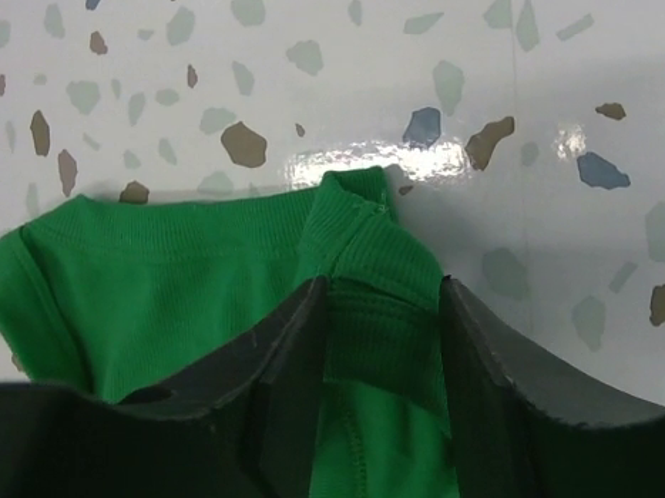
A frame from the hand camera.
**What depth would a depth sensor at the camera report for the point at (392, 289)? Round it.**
The depth of the point at (392, 289) is 16 centimetres.

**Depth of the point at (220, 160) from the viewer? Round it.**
Measured from the camera, the point at (220, 160) is 22 centimetres away.

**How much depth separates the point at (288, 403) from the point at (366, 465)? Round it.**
The depth offset of the point at (366, 465) relative to the point at (288, 403) is 8 centimetres.

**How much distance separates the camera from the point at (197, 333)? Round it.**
The point at (197, 333) has a depth from the camera of 22 centimetres.

